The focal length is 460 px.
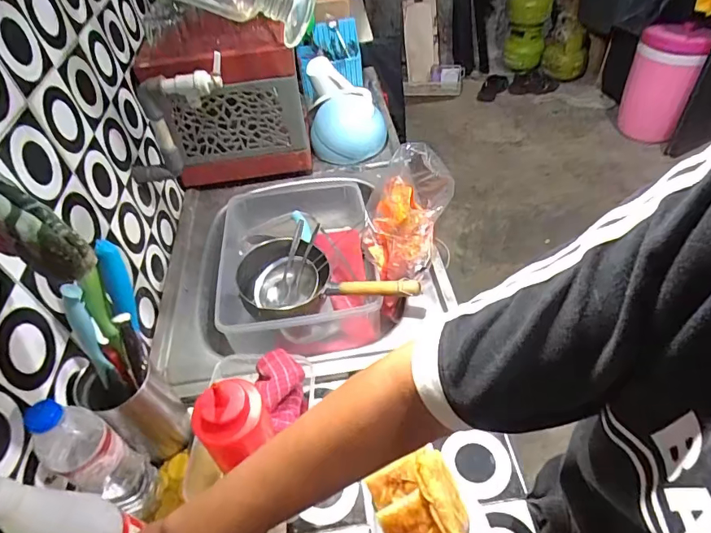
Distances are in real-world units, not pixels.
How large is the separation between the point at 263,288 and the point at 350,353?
211 millimetres

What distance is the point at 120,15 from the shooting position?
76.6 cm

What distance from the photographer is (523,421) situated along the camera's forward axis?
288mm

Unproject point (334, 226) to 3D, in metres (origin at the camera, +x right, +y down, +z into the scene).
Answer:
(-0.046, -0.089, 1.016)

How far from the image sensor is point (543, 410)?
0.28 m

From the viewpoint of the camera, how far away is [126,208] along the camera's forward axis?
2.380ft

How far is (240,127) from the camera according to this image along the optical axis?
2.916ft

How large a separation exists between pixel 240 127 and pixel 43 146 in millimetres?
396

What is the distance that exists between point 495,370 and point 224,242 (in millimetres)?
767

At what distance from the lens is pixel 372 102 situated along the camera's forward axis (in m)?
1.05

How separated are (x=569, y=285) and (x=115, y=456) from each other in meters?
0.48

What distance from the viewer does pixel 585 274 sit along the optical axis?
24.8 cm

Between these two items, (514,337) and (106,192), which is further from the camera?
(106,192)

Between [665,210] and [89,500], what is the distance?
54.2 cm

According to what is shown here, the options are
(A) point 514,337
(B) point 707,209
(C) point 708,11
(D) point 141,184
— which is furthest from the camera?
(C) point 708,11

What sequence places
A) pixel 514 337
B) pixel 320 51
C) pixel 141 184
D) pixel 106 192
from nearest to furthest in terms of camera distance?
pixel 514 337 → pixel 106 192 → pixel 141 184 → pixel 320 51

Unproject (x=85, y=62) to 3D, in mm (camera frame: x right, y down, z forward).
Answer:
(-383, -288, 651)

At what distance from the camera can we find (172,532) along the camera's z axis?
37.5cm

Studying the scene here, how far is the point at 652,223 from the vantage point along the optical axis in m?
0.22

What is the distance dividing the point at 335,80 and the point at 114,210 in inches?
23.05

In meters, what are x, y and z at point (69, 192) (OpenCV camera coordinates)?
(-0.358, -0.092, 0.577)

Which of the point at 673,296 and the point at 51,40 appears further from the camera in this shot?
the point at 51,40

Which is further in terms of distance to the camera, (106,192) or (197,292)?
(197,292)
